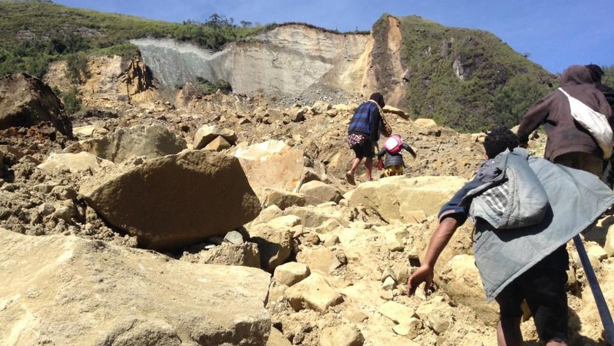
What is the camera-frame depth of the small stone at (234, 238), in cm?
307.0
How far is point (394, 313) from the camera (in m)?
2.848
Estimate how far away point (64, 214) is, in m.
2.562
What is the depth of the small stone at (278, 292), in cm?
291.4
